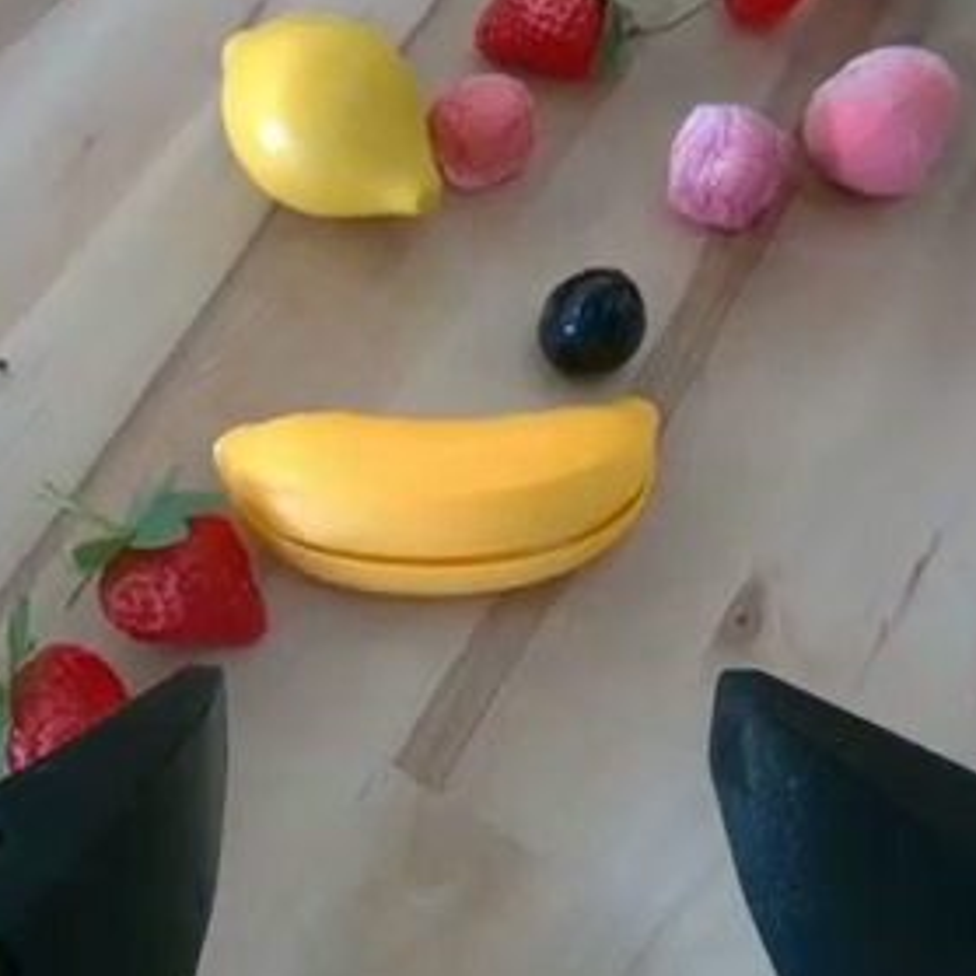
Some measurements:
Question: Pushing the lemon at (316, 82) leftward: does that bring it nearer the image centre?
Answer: no

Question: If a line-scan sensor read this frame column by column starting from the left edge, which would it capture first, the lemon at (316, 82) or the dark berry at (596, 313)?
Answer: the lemon

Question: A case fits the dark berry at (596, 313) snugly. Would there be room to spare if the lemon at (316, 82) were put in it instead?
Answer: no

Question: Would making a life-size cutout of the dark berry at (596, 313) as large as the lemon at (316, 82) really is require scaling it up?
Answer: yes

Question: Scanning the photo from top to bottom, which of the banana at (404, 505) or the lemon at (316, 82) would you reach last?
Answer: the banana

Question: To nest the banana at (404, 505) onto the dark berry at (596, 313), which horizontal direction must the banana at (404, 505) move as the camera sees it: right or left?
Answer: right

